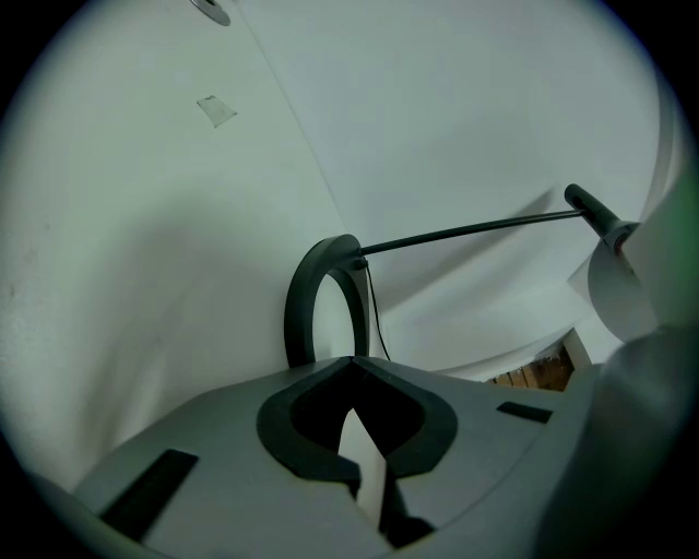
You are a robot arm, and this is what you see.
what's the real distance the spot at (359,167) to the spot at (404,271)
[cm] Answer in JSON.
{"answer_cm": 20.9}
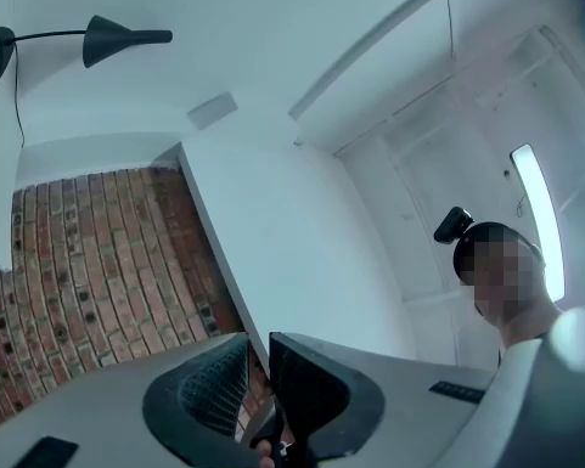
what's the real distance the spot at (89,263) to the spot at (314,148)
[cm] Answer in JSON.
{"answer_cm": 162.6}
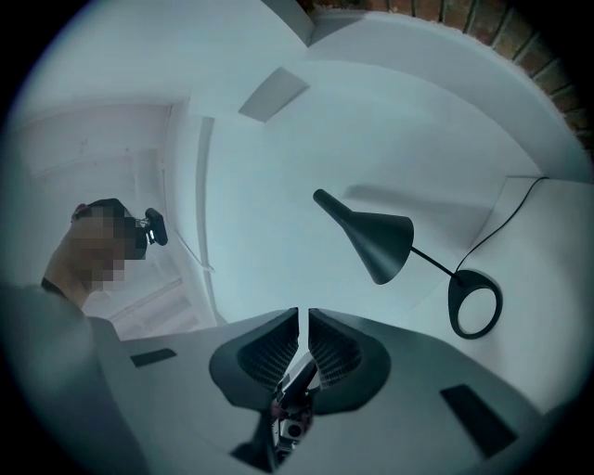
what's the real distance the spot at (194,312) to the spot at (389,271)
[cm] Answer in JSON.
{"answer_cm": 414.8}
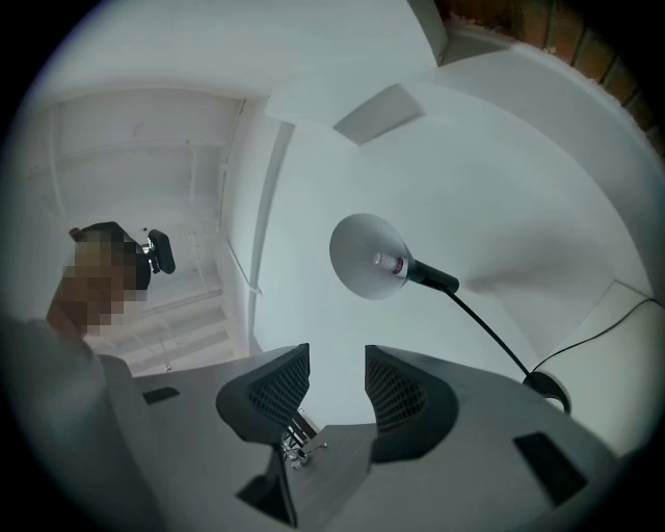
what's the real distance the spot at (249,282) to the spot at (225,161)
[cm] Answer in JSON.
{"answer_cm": 112.5}
